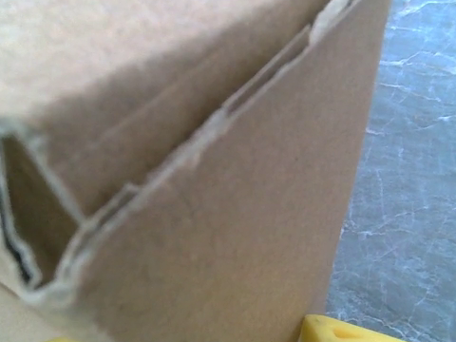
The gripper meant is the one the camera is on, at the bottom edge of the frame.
1. What tool-frame translation puts the tip on the box seen at column 56, row 116?
About 0.7 inches to the left, 2.5 inches up and 1.3 inches back.
